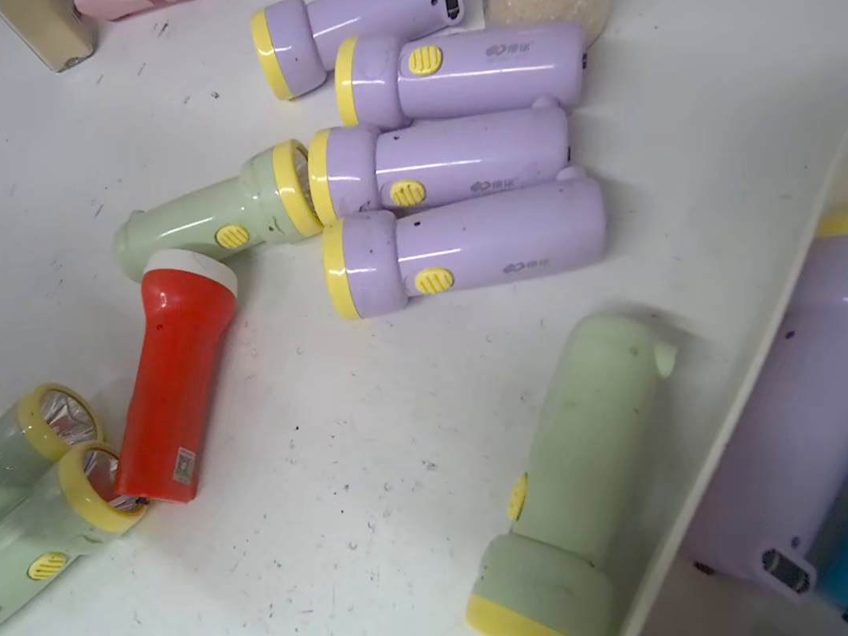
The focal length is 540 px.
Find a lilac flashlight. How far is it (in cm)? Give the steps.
Pixel: (527, 232)
Opposite edges: (326, 275), (604, 208)
Span in pixels = sqrt((604 - 326)**2 + (275 - 208)**2) = 286 px
Real span ~ 11.9 cm
Distance from the camera = focal length * real span / span in pixels = 540 * 11.9 / 286 = 22.5 cm
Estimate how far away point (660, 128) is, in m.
0.257
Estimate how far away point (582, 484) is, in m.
0.185
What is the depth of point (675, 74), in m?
0.263
